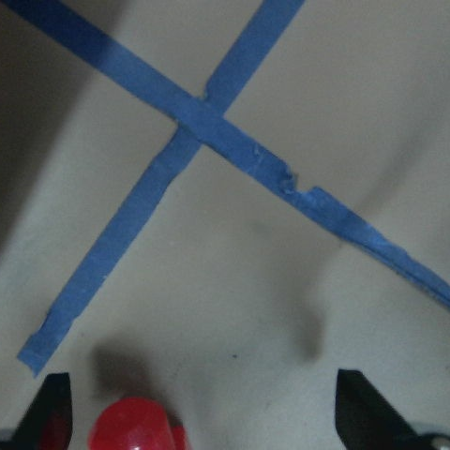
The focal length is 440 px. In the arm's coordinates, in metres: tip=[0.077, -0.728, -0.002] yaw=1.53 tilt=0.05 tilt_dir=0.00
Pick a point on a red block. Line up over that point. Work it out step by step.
Red block: pixel (140, 425)
Spot straight below the gripper: (200, 381)
Gap right in the picture ≈ -0.021 m
Gap up in the picture ≈ -0.001 m
Picture right, in the arm's axes = (cos(yaw), sin(yaw)) = (cos(1.53), sin(1.53)) = (0.041, 0.999)
Picture up, in the arm's axes = (-sin(yaw), cos(yaw)) = (-0.999, 0.041)
Move = gap right × picture right + gap up × picture up = -0.021 × (0.041, 0.999) + (-0.001) × (-0.999, 0.041) = (0.000, -0.021) m
New position = tip + move = (0.077, -0.728) + (0.000, -0.021) = (0.077, -0.749) m
Length of the move = √(0.000² + (-0.021)²) = 0.021 m
Lined up before the move (within 0.02 m)? 0.021 ≥ 0.02, so no
